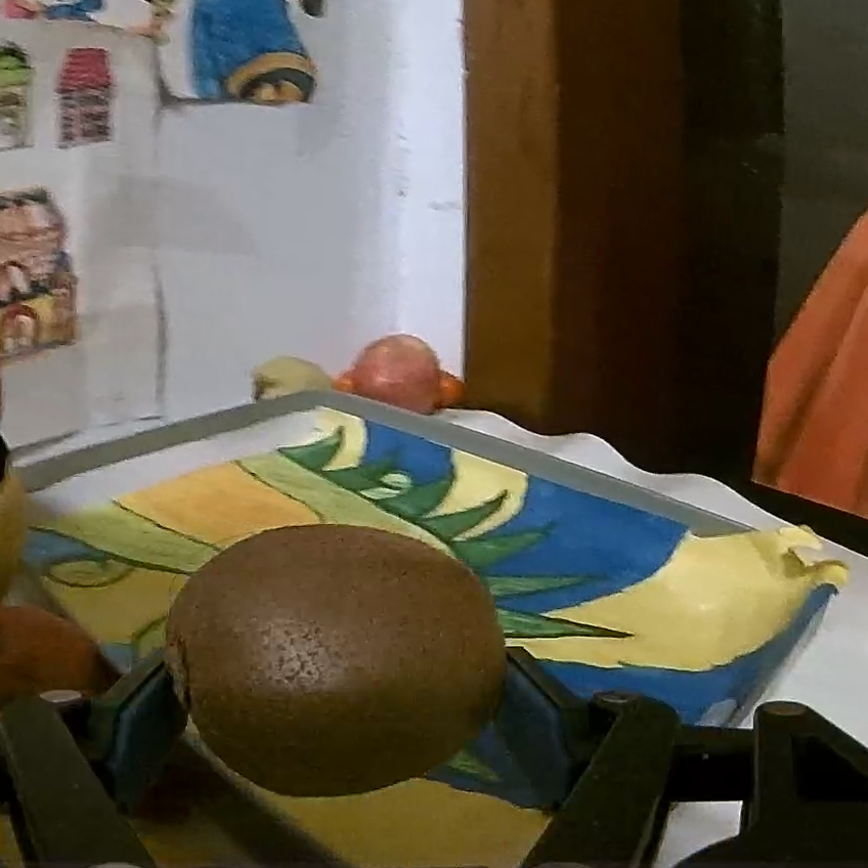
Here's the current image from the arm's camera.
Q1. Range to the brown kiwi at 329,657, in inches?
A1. That's 4.4 in.

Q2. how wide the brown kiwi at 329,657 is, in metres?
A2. Something like 0.054 m.

